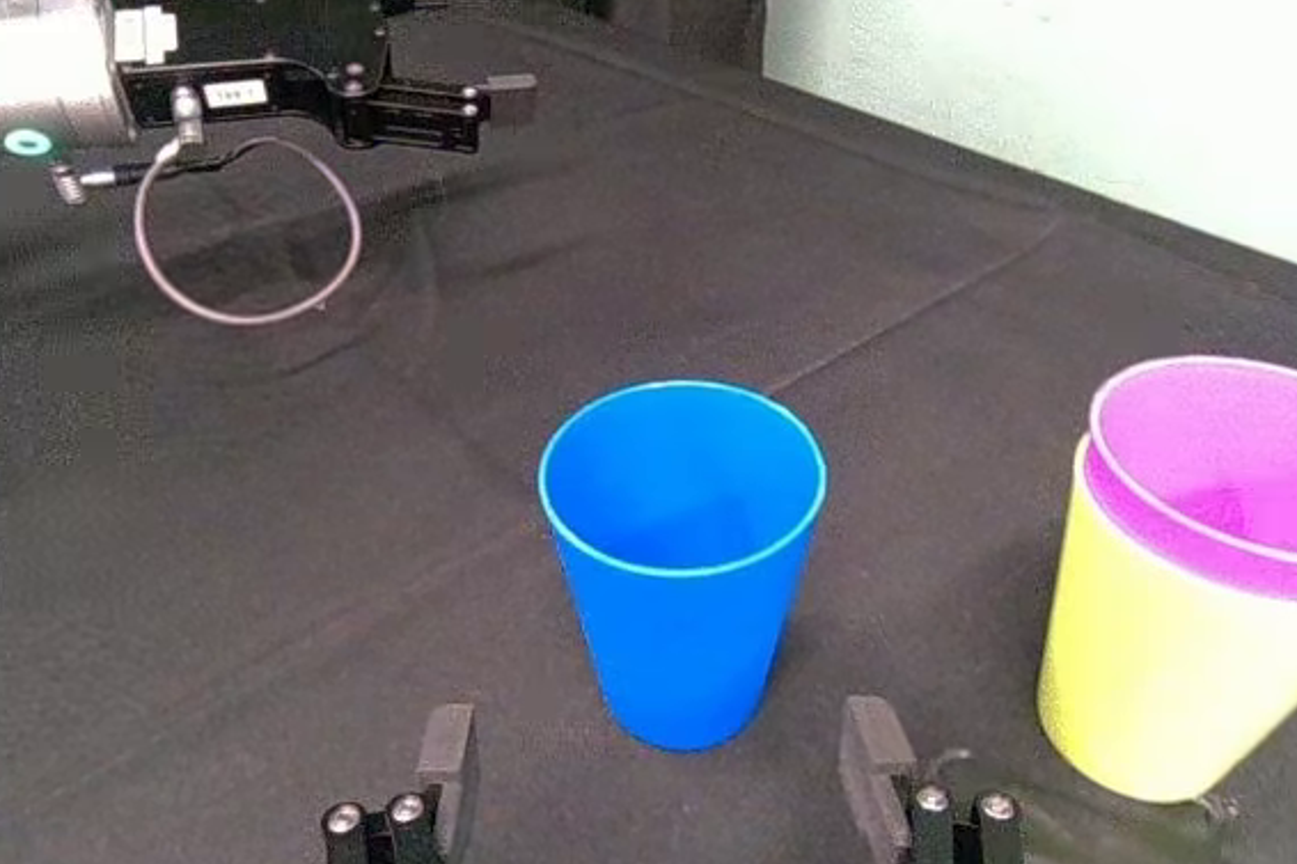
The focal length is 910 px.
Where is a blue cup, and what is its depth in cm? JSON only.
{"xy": [681, 491], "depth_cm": 24.2}
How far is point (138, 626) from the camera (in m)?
0.283
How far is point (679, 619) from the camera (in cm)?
19.0
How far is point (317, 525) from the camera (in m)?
0.312
